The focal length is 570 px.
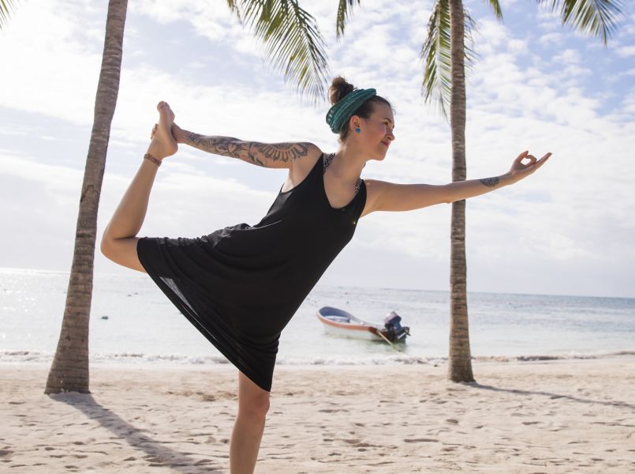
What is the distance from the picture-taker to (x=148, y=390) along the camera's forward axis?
934 centimetres

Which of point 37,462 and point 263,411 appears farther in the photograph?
point 37,462

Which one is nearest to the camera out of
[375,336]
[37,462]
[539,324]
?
[37,462]

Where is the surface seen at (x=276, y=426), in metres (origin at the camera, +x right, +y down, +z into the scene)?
(-0.47, 2.15, 6.45)

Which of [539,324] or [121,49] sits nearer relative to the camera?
[121,49]

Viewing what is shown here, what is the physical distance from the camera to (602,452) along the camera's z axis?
532cm

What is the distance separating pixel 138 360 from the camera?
1656 cm

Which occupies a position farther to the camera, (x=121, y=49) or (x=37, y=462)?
(x=121, y=49)

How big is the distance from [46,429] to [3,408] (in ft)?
4.90

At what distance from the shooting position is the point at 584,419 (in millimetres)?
7113

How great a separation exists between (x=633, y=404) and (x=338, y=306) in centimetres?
6076

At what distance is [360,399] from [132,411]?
3.39 metres

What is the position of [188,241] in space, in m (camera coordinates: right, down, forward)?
(-0.66, 0.02, 2.89)

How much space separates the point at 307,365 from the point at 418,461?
39.9ft

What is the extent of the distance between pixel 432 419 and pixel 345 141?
5149 mm

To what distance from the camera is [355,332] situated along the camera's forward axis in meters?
26.0

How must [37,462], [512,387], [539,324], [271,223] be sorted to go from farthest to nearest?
1. [539,324]
2. [512,387]
3. [37,462]
4. [271,223]

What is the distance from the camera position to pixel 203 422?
6629 mm

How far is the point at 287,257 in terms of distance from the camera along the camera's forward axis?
8.85 feet

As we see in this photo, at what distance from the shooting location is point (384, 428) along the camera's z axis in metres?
6.51

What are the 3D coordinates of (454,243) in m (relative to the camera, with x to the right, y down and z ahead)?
(2.43, 0.12, 10.06)

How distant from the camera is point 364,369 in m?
14.7

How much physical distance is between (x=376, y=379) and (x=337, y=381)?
3.19 feet
